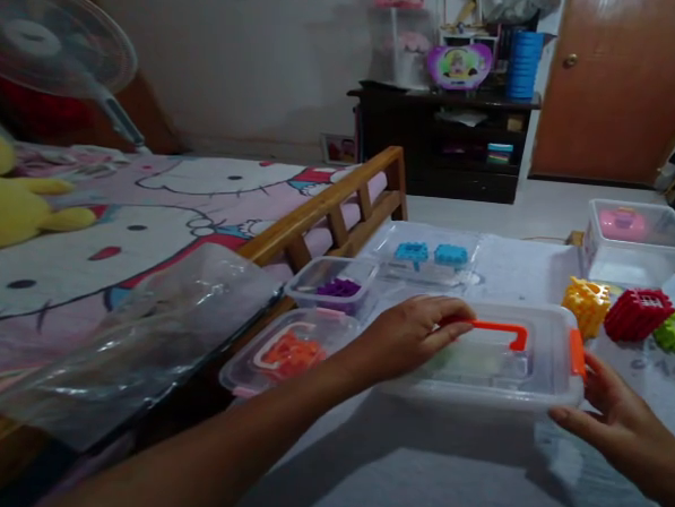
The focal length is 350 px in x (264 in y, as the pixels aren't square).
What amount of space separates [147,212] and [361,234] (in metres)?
0.557

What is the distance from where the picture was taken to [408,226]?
74.7cm

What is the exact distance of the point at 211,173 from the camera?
1348 millimetres

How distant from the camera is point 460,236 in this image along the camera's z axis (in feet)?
2.277

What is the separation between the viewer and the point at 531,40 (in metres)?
1.363

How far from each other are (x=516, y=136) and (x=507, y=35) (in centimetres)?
64.8

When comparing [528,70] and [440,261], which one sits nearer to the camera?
[440,261]

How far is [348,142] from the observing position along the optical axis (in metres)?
2.594

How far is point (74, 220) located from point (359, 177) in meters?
0.683

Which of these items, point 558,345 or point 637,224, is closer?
point 558,345

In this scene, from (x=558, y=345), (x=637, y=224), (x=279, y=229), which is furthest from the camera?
(x=637, y=224)

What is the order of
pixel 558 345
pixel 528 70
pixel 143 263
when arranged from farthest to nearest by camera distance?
pixel 528 70 > pixel 143 263 > pixel 558 345

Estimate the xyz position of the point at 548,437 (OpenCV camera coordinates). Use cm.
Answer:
(21.5, 26.5, 33.1)

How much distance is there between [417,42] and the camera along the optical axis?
5.520 ft

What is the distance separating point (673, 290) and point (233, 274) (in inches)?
27.84

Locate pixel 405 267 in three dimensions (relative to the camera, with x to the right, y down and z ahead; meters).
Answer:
(0.108, 0.031, 0.591)

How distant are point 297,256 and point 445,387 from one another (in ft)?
1.600

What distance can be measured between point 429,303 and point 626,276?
1.473 feet

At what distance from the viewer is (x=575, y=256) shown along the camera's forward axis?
0.583 metres

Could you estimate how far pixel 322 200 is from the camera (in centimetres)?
78.1

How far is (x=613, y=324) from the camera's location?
40.7cm

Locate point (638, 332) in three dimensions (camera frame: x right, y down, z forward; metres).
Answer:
(0.393, 0.149, 0.376)

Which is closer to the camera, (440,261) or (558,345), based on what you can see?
(558,345)
